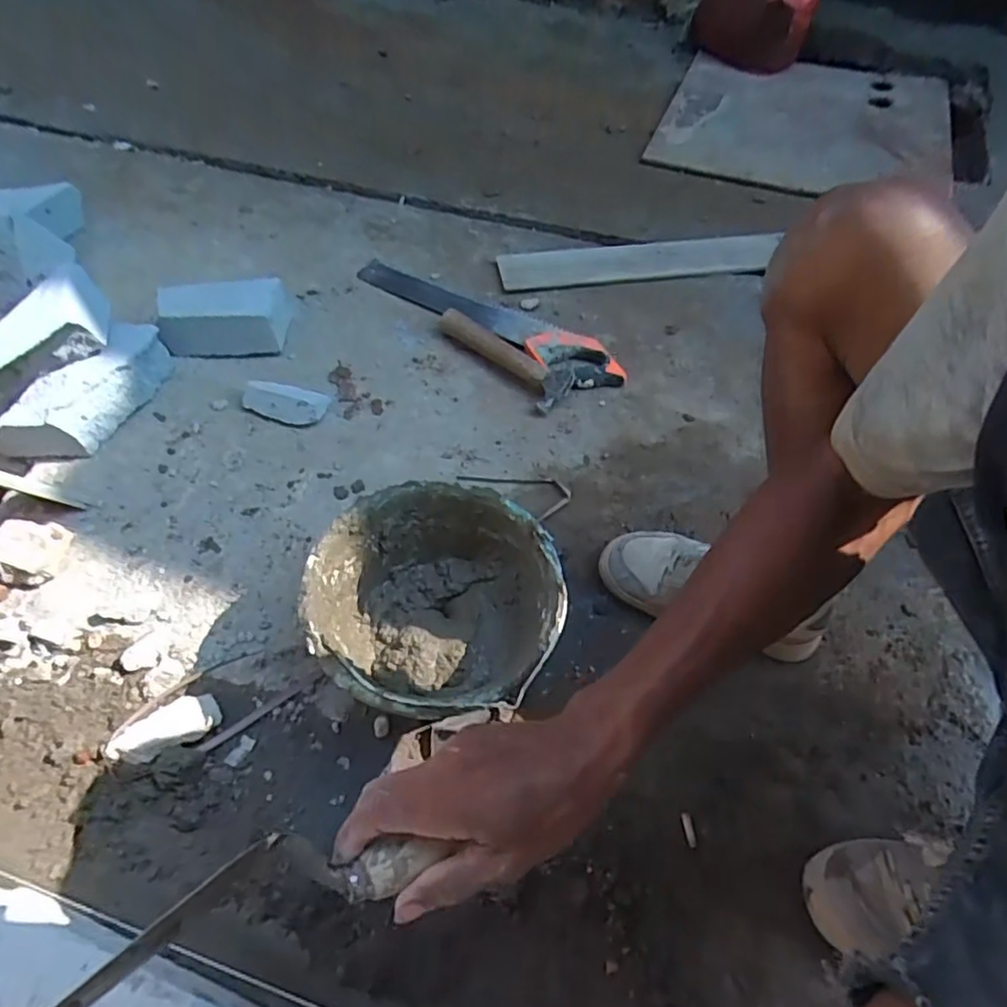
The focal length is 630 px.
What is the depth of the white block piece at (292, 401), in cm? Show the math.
Endpoints: (243, 393), (325, 414)
Real size ~ 12.9 cm
Size in pixels = sqrt((325 - 243)**2 + (414 - 393)**2) = 85 px
Distance from the camera = focal length * real size / size in pixels = 630 * 12.9 / 85 = 95.6 cm
